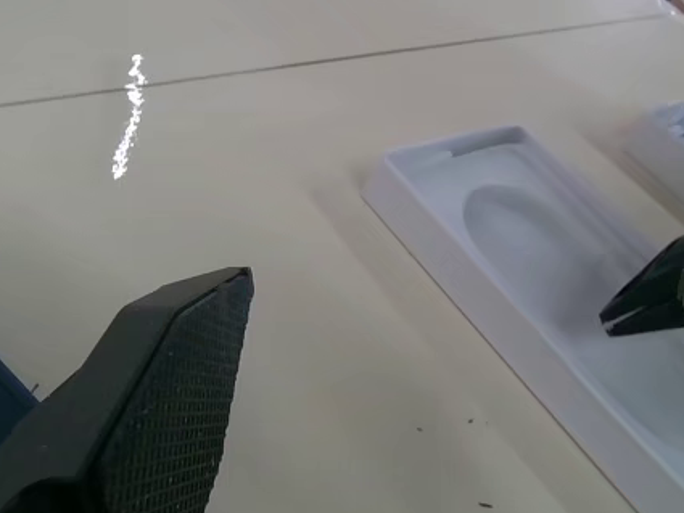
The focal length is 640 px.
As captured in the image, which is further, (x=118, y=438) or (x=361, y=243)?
(x=361, y=243)

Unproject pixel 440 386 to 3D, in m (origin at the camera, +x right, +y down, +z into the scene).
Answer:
(0.033, 0.043, 0.212)

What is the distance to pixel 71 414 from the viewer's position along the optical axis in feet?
0.211

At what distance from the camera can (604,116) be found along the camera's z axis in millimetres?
403

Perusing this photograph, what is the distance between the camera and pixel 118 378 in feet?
0.219

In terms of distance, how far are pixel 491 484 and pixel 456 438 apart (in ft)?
0.057

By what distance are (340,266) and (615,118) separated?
27.0 cm

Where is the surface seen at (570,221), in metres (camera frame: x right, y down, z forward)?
(0.108, -0.017, 0.290)

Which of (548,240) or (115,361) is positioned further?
(548,240)

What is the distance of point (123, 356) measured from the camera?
0.071 metres

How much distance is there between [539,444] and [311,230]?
4.35 inches

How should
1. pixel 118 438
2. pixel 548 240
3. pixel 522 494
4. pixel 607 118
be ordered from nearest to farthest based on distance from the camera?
1. pixel 118 438
2. pixel 522 494
3. pixel 548 240
4. pixel 607 118

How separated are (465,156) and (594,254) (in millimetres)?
74

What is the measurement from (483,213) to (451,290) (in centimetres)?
5.4

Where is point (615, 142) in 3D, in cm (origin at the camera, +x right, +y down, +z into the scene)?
(17.3, -7.2, 38.3)

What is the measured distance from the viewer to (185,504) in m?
0.078

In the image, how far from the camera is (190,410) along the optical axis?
0.257 feet

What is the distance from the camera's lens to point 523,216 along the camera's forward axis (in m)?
0.283

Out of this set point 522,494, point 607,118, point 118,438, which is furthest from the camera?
point 607,118

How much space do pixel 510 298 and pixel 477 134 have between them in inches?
3.89

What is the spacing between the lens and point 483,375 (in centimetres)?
22.0

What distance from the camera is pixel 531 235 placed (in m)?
0.277
